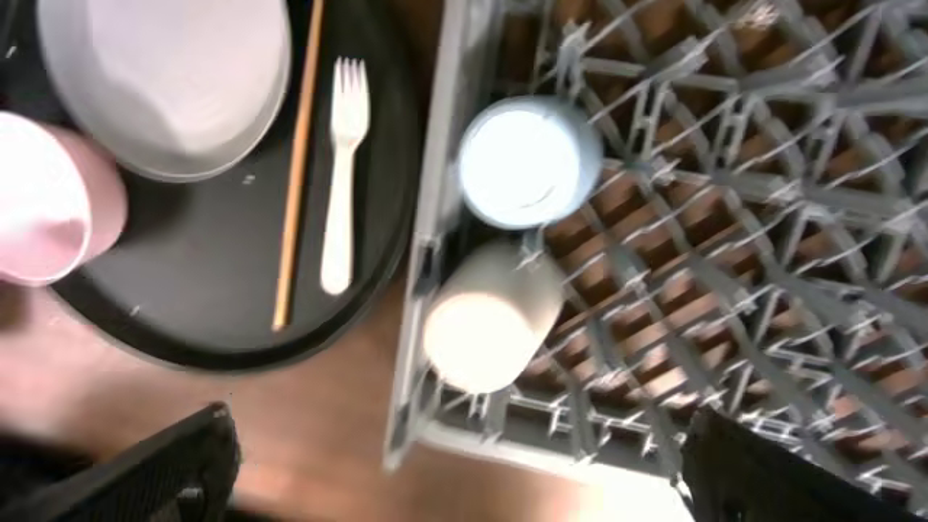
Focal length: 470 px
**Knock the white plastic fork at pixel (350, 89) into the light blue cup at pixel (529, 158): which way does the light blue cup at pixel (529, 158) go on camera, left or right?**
right

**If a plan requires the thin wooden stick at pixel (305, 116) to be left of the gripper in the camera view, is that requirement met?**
yes

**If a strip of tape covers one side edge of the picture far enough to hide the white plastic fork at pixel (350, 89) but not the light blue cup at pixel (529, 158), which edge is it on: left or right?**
left

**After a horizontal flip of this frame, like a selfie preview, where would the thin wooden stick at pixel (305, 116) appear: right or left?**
right

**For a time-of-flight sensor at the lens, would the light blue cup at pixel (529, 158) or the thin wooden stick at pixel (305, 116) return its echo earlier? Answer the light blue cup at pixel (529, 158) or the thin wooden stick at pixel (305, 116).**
the light blue cup

